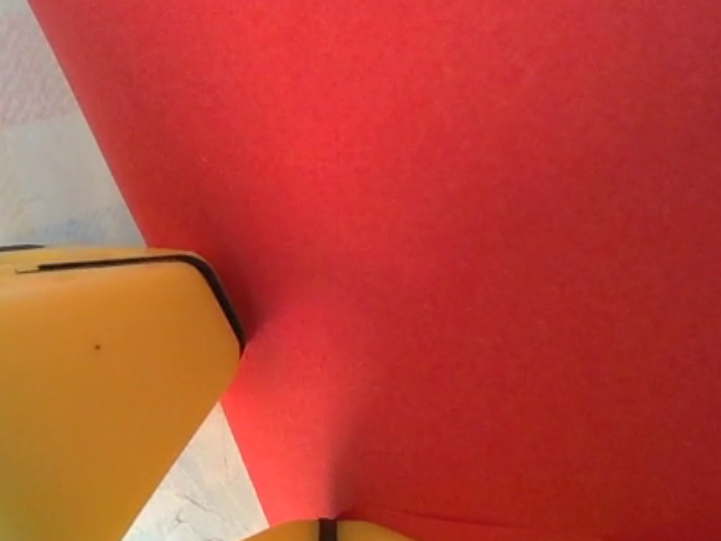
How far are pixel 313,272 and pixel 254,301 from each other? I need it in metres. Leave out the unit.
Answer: 0.014
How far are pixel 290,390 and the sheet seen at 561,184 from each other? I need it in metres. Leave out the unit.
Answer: 0.049
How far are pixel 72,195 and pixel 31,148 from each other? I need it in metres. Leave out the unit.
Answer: 0.016
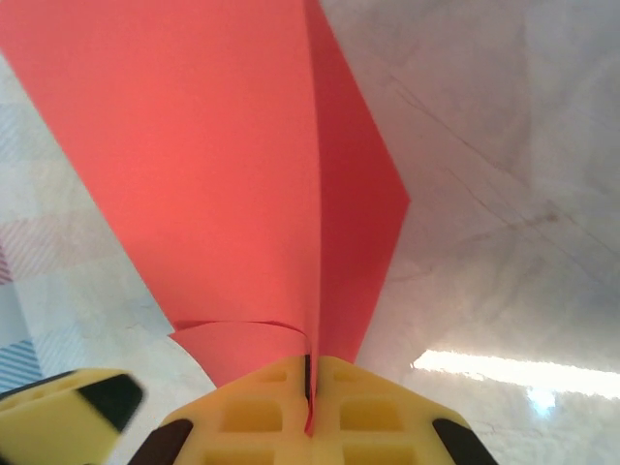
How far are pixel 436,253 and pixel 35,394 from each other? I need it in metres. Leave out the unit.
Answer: 0.179
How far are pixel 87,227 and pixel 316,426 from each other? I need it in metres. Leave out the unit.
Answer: 0.291
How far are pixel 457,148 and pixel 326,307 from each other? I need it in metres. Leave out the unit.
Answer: 0.061
